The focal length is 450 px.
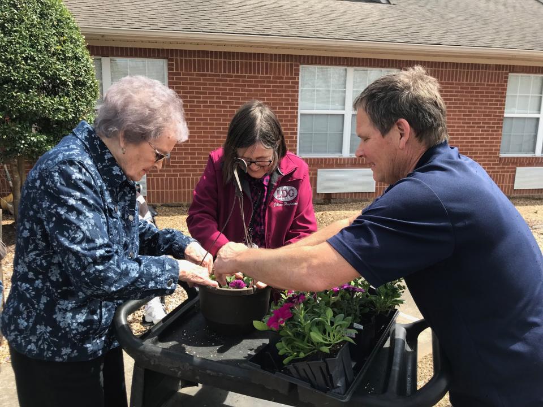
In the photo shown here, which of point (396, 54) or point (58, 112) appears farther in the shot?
point (396, 54)

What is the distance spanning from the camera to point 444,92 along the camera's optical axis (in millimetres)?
9016

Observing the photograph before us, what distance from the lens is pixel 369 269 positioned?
1316 mm

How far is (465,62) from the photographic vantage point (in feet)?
29.3

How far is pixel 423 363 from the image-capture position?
3.41 metres

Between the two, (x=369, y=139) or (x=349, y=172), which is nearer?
(x=369, y=139)

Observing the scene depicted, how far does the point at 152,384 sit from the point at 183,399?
0.52 m

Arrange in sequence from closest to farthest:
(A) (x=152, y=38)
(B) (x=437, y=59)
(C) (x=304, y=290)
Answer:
1. (C) (x=304, y=290)
2. (A) (x=152, y=38)
3. (B) (x=437, y=59)

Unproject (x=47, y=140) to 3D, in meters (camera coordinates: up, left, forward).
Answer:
(0.79, 2.80, 5.64)

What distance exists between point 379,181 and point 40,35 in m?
5.28

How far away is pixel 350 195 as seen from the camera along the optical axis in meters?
9.09

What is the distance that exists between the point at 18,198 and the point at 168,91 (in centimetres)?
545

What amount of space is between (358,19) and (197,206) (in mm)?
7731

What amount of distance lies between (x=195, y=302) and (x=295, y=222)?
96 centimetres

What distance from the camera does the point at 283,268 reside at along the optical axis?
56.2 inches

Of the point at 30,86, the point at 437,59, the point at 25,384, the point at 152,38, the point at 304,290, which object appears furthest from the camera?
the point at 437,59

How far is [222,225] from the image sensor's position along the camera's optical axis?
2.67 metres

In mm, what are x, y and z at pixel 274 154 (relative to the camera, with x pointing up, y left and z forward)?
(279, -18, 2535)

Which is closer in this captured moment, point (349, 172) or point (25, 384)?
point (25, 384)

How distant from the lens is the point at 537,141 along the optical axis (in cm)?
990

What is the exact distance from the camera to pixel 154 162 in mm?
1794

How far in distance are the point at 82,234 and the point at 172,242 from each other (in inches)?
28.7

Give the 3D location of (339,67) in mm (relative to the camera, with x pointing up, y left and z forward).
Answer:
(2551, -1278, 8438)
